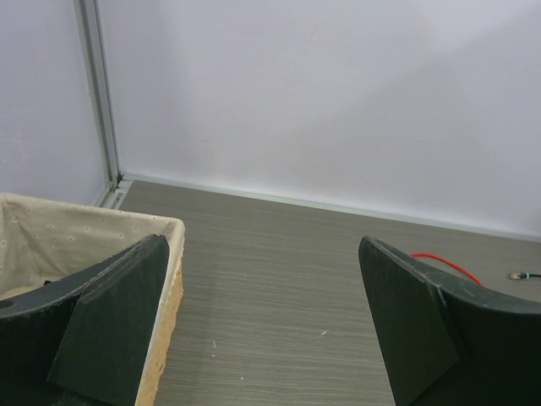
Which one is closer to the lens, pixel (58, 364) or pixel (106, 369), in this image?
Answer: pixel (58, 364)
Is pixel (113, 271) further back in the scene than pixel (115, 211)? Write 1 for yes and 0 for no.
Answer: 0
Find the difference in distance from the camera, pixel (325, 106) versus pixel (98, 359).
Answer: about 58.9 cm
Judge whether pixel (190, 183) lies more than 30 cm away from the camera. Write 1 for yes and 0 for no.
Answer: 1
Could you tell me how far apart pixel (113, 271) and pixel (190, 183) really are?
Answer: about 71.7 cm
